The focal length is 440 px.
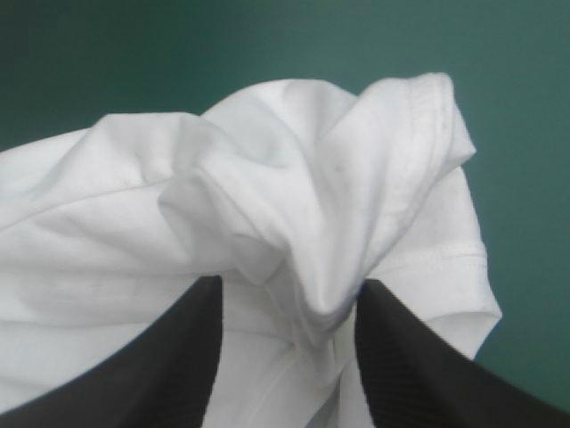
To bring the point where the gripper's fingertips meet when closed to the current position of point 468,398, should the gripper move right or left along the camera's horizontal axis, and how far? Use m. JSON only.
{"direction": "right", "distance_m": 0.027}

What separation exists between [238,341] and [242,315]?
0.01 meters

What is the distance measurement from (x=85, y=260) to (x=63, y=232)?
0.01 meters

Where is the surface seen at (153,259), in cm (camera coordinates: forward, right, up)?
(17.1, -5.1, -2.6)

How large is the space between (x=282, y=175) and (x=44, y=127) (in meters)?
0.12

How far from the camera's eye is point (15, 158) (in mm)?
190

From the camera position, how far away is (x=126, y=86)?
0.630 feet

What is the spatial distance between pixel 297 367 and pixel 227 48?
0.13 m

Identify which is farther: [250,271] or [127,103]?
[127,103]

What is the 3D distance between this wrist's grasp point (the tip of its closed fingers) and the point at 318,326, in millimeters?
18

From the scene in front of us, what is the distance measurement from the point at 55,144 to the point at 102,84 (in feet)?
0.11

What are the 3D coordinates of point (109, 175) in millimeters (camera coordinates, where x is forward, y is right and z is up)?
(173, -68, 7)

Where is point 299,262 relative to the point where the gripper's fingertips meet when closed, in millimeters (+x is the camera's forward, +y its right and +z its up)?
(11, 3, 11)

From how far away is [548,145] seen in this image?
16.2cm

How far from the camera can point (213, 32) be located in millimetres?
185

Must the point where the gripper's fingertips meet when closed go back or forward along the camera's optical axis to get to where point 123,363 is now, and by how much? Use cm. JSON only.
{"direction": "back", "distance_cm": 4.5}

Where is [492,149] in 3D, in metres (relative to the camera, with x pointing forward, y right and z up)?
(0.166, 0.078, 0.016)

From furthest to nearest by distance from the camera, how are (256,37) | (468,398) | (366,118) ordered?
(256,37)
(366,118)
(468,398)

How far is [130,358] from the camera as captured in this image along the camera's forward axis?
78 millimetres

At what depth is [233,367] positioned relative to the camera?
0.17m

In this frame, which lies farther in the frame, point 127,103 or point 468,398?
point 127,103

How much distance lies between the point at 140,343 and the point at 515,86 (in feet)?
0.50

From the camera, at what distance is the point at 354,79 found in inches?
6.85

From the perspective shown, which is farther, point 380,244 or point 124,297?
point 124,297

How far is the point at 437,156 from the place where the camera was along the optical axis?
14.7 centimetres

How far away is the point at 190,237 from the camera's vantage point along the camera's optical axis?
0.16 metres

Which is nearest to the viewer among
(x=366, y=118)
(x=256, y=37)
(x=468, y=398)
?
(x=468, y=398)
